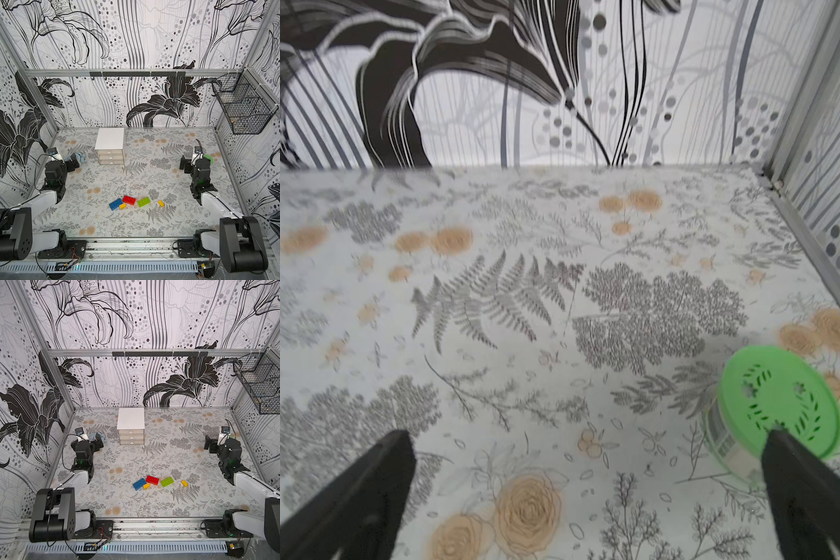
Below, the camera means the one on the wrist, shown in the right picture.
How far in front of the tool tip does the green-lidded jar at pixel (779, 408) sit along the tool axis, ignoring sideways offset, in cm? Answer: 8.7 centimeters
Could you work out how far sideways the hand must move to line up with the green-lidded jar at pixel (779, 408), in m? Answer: 0.110 meters right
